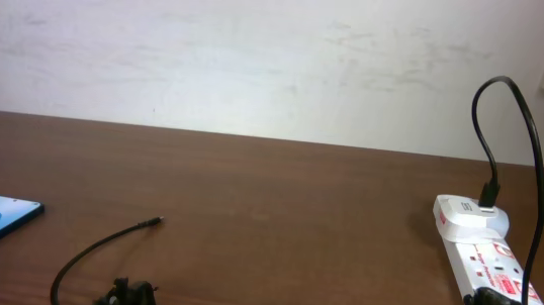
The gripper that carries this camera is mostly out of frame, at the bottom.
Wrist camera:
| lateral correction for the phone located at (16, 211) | left |
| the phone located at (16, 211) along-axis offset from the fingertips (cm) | 24.8 |
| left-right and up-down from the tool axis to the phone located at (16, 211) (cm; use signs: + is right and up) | (-34.3, -11.5) |
